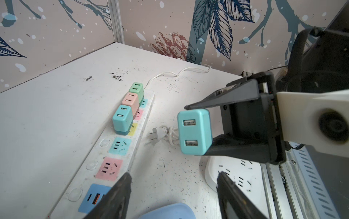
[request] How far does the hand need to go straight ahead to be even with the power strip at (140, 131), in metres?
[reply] roughly 0.165 metres
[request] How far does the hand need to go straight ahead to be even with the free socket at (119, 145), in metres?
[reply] roughly 0.130 metres
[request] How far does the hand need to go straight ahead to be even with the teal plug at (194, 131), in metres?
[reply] roughly 0.031 metres
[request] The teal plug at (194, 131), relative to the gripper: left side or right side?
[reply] right
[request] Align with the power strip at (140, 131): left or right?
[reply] left
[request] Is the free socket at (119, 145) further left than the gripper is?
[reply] yep
